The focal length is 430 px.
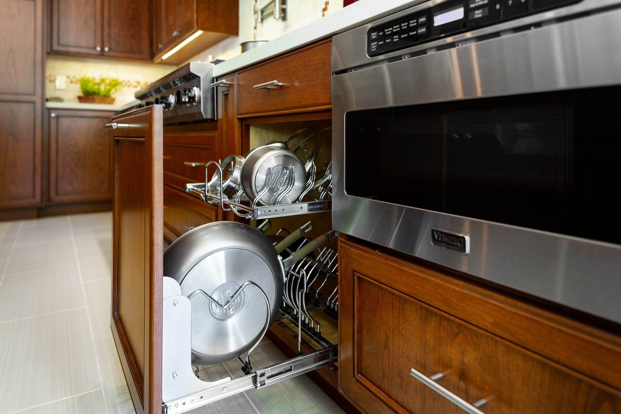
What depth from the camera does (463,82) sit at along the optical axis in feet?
2.07

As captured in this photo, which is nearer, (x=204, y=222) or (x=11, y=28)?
(x=204, y=222)

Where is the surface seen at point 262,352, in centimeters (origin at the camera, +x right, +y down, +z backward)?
(-15, 47, -138)

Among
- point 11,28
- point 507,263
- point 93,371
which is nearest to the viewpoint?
point 507,263

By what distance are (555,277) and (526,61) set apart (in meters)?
0.27

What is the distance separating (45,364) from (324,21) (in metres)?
1.26

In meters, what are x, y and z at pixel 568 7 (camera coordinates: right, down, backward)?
(0.30, -0.23, -0.50)

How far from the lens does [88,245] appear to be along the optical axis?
2727 mm

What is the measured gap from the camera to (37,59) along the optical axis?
11.5ft

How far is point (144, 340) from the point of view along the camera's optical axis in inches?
33.9

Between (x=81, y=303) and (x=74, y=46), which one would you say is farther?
(x=74, y=46)

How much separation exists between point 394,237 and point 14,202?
3753 mm

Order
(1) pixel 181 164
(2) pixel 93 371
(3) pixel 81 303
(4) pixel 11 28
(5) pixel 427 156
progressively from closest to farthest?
(5) pixel 427 156
(2) pixel 93 371
(3) pixel 81 303
(1) pixel 181 164
(4) pixel 11 28

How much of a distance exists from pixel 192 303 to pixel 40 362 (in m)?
0.74

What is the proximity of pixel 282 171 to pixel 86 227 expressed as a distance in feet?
9.09

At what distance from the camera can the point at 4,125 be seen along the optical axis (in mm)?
3451

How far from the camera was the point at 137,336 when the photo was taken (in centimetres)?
97

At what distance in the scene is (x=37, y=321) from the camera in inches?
62.9

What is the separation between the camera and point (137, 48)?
4.24 metres

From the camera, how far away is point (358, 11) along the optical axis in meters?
0.86

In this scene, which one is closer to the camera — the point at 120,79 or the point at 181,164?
the point at 181,164

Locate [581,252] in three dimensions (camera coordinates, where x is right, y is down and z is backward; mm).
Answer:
(315, 52, -500)

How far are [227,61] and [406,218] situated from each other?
1.10m
